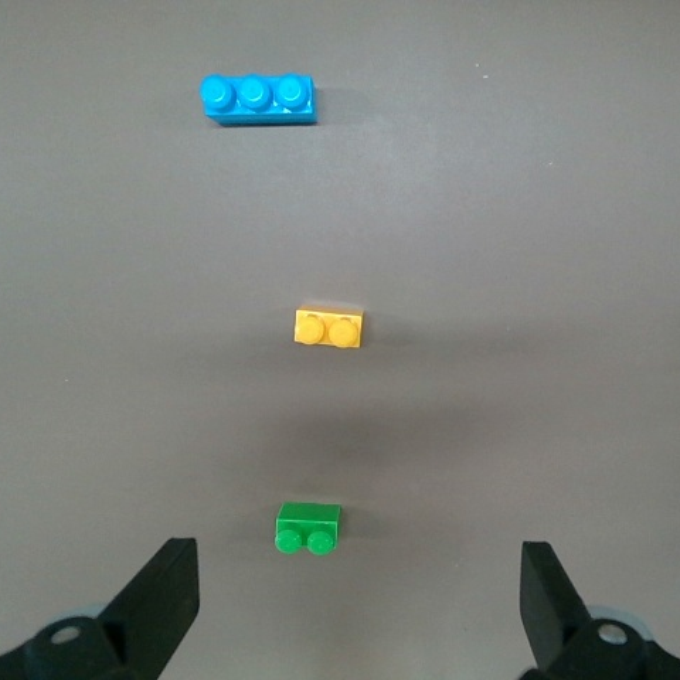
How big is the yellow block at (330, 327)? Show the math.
Physical size: about 6.0 cm
Opposite edges: (295, 324), (360, 330)
Size in pixels = sqrt((360 - 295)^2 + (330 - 324)^2) = 65 px
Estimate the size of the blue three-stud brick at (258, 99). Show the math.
Physical size: about 9.4 cm
Opposite edges: (203, 99), (315, 99)
Size in pixels = 315 - 203 = 112 px
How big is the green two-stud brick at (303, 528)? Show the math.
Physical size: about 6.2 cm
Opposite edges: (277, 527), (338, 530)
Size in pixels = sqrt((338 - 277)^2 + (530 - 527)^2) = 61 px
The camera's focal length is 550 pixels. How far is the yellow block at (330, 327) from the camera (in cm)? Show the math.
Depth = focal length * physical size / size in pixels = 550 * 6.0 / 65 = 50.8 cm
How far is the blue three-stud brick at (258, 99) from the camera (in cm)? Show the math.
Depth = focal length * physical size / size in pixels = 550 * 9.4 / 112 = 46.2 cm
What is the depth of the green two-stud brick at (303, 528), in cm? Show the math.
Depth = focal length * physical size / size in pixels = 550 * 6.2 / 61 = 55.9 cm
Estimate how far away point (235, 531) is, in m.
0.601
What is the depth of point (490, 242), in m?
0.545
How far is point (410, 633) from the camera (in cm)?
63.5
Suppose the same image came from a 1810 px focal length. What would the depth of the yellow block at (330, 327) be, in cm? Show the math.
Depth = focal length * physical size / size in pixels = 1810 * 6.0 / 65 = 167.1 cm
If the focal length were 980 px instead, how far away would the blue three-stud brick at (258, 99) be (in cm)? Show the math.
Depth = focal length * physical size / size in pixels = 980 * 9.4 / 112 = 82.2 cm
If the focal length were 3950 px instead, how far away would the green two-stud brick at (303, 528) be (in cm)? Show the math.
Depth = focal length * physical size / size in pixels = 3950 * 6.2 / 61 = 401.5 cm
